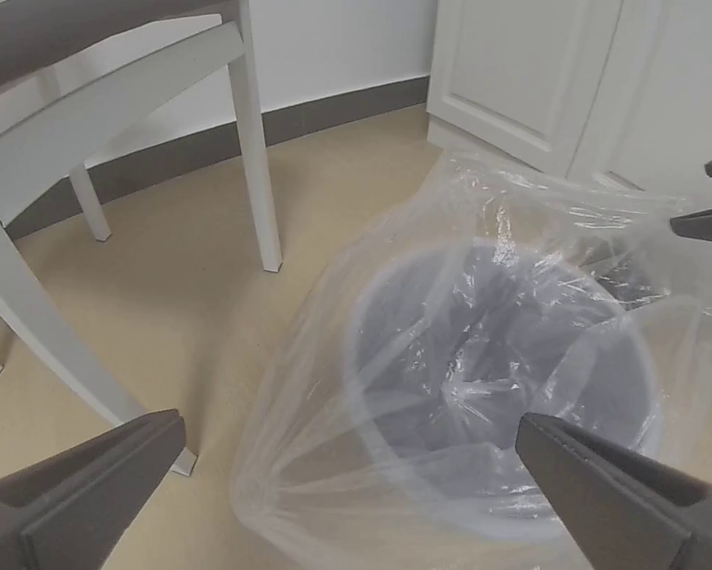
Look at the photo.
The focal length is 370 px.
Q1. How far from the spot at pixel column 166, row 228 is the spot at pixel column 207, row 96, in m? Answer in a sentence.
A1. The distance is about 0.312 m.

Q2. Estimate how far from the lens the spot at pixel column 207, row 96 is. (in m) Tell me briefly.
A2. 0.713 m from the camera.

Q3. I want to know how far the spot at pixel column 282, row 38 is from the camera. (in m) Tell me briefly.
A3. Estimated at 0.719 m.

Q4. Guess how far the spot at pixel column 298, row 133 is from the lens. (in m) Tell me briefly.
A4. Approximately 0.916 m.

